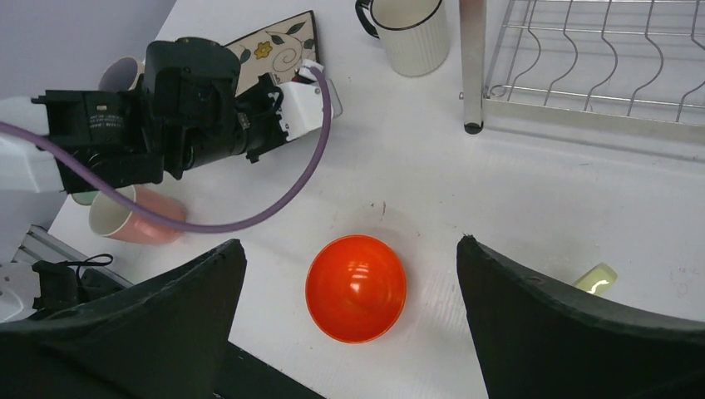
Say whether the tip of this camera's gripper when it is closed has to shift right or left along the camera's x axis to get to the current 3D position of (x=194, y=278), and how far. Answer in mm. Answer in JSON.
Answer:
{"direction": "left", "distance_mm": 44}

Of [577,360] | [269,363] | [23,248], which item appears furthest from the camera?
[23,248]

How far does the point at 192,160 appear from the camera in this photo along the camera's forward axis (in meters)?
0.34

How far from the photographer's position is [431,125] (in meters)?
0.47

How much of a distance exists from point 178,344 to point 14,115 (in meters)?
0.29

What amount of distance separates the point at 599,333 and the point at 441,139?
16.47 inches

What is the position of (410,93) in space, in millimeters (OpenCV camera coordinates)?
(79, -152, 498)

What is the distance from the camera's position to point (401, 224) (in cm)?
44.4

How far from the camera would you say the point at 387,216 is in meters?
0.45

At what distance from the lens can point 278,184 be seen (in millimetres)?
527

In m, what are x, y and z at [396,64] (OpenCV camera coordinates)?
(0.060, -0.189, 0.490)

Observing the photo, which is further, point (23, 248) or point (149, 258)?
point (23, 248)

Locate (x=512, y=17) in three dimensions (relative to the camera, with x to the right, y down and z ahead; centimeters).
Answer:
(21.7, -25.2, 48.5)

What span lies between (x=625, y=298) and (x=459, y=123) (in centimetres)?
26.0

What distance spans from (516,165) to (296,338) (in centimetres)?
33.9

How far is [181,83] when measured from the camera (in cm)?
28.2

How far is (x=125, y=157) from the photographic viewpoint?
0.983 feet

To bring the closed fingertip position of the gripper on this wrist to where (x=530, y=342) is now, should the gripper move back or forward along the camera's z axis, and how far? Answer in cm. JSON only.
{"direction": "back", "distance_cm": 6.2}

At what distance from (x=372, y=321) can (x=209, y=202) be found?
0.33m

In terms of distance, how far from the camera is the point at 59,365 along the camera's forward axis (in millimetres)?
56

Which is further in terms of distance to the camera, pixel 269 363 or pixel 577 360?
pixel 269 363

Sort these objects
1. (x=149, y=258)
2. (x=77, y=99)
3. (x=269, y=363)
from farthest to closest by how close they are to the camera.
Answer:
(x=149, y=258)
(x=269, y=363)
(x=77, y=99)

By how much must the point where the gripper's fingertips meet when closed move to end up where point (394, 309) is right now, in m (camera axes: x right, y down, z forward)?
(0.044, 0.092, 0.220)

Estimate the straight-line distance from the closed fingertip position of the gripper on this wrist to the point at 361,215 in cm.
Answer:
31.7

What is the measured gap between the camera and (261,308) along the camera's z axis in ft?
1.55

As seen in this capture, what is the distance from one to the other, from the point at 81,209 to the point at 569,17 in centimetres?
84.5

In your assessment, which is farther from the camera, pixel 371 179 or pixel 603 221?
pixel 371 179
